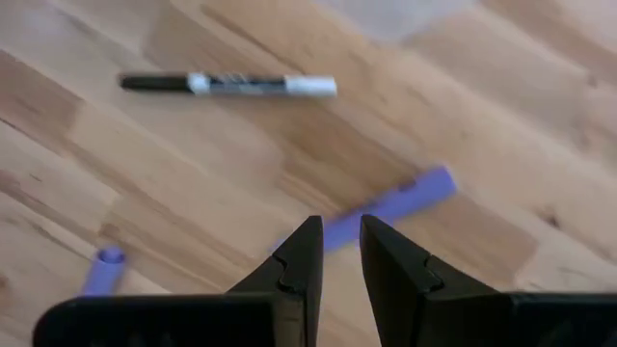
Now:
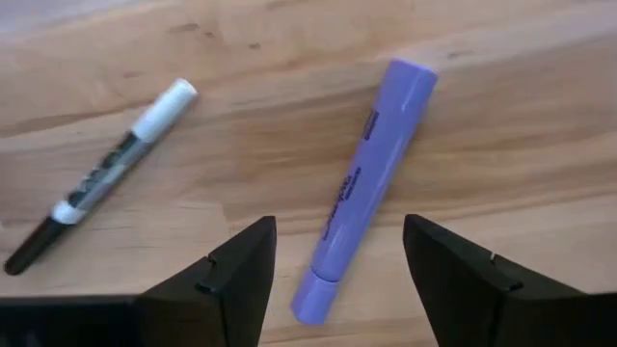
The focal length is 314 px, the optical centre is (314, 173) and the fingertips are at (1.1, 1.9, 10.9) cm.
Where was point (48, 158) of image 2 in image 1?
[214, 46]
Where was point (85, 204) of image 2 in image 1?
[217, 91]
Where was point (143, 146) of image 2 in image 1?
[283, 93]
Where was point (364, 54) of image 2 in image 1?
[430, 152]
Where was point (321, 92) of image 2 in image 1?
[395, 150]
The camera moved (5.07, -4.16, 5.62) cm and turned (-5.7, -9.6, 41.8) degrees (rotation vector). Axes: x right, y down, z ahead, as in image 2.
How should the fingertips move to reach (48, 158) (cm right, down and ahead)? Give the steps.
Same point in image 1: (214, 46)
Lens distortion: small
Corrected for the turn = (214, 46) rotated by (5.7, 9.6, -41.8) degrees = (196, 100)
Parallax in x = 196 − 48 = 148 px
Pixels from centre = 196 − 314 = -118 px
Depth = (focal length × move right − pixels from centre × move ahead) ÷ parallax = (314 × 5.07 − (-118) × 5.62) ÷ 148 = (1591.98 − (-663.16)) ÷ 148 = 2255.14 ÷ 148 = 15.2 cm
Right of the camera ≈ -13.1 cm
Down from the camera ≈ -0.8 cm
From the fingertips = (right, down, depth) − fingertips = (-13.1, -0.8, 15.2) − (1.1, 1.9, 10.9) = (-14.2, -2.7, 4.3) cm
Between the fingers? no
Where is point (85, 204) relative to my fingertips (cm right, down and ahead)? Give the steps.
Same point in image 1: (217, 91)
Lens distortion: small
Corrected for the turn = (217, 91) rotated by (5.7, 9.6, -41.8) degrees = (228, 130)
Parallax in x = 228 − 85 = 143 px
Pixels from centre = 228 − 314 = -86 px
Depth = (focal length × move right − pixels from centre × move ahead) ÷ parallax = (314 × 5.07 − (-86) × 5.62) ÷ 143 = (1591.98 − (-483.32)) ÷ 143 = 2075.3 ÷ 143 = 14.5 cm
Right of the camera = (x − centre x) × depth ÷ focal length = (85 − 314) × 14.5 ÷ 314 = -10.6 cm
Down from the camera = (y − centre y) × depth ÷ focal length = (204 − 173) × 14.5 ÷ 314 = 1.4 cm
From the fingertips = (right, down, depth) − fingertips = (-10.6, 1.4, 14.5) − (1.1, 1.9, 10.9) = (-11.7, -0.5, 3.6) cm
Between the fingers? no
